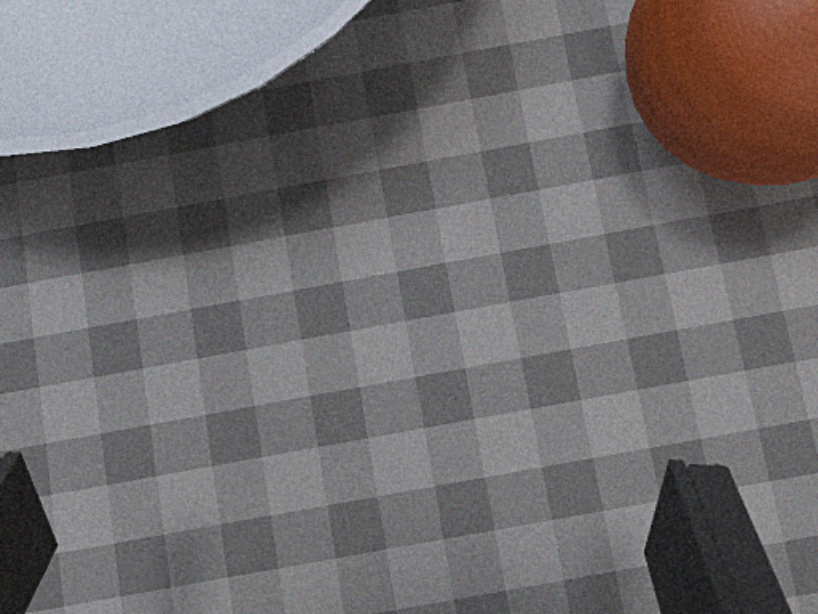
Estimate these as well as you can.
Operator: Is the ball at x=782, y=39 further left than the gripper is? Return JSON.
Robot: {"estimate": false}
Operator: How far apart are the fingertips and the spot at pixel x=254, y=286 (millimeters)? Return JSON.
Robot: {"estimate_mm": 82}
Operator: Checking: how far is the ball at x=782, y=39 from my camera right now (millimeters)? Return JSON.
Robot: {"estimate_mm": 122}
Operator: how much up/down does the arm need to go, in the tool frame, to face the ball at x=782, y=39 straight on
[millimeters] Return JSON. Use signs: + is down.
Robot: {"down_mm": -50}
Operator: how far till the fingertips are even with the spot at pixel x=750, y=198
[millimeters] Return JSON.
Robot: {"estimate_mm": 84}
Operator: To grab the spot at pixel x=750, y=198, do I steer left or right? Return JSON.
Robot: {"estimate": "right"}
